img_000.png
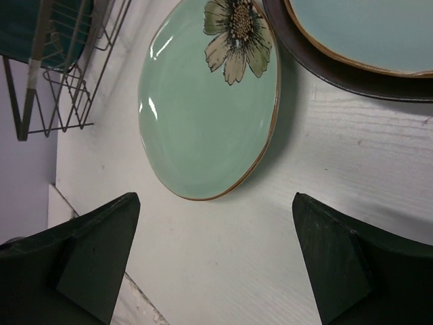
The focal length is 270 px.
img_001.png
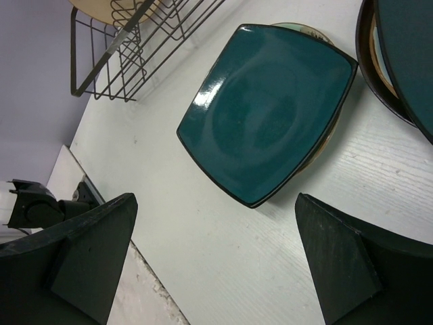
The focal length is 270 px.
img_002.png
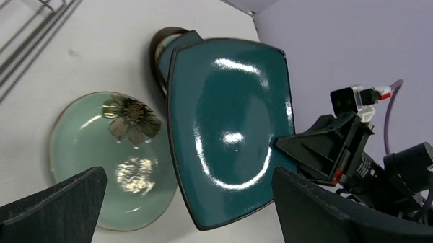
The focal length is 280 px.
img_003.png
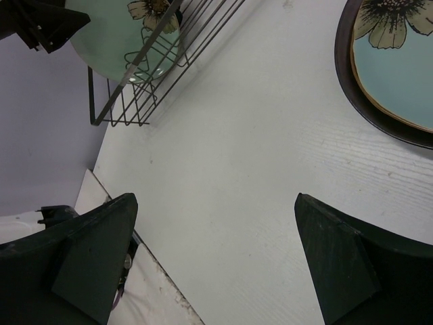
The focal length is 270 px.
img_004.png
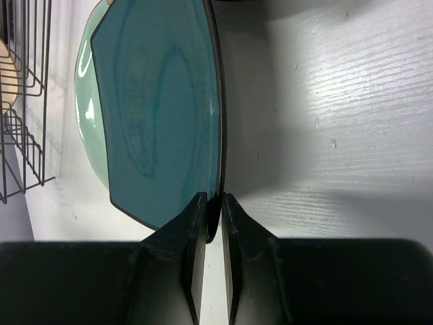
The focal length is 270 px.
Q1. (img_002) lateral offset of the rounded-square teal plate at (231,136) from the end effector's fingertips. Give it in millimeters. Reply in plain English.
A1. 37 millimetres right.

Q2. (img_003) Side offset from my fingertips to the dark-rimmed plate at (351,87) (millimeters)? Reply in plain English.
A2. Best guess: 123 millimetres right.

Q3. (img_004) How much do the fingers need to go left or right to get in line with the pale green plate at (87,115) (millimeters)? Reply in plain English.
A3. It comes to 142 millimetres left.

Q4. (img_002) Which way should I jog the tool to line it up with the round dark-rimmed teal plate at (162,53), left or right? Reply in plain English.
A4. Left, judging by the image.

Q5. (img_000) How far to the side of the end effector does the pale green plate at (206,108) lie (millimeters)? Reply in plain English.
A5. I'd say 9 millimetres left.

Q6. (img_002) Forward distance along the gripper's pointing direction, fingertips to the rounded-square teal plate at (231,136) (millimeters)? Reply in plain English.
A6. 96 millimetres along the approach axis.

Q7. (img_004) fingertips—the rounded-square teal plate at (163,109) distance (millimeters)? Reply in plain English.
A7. Approximately 80 millimetres.

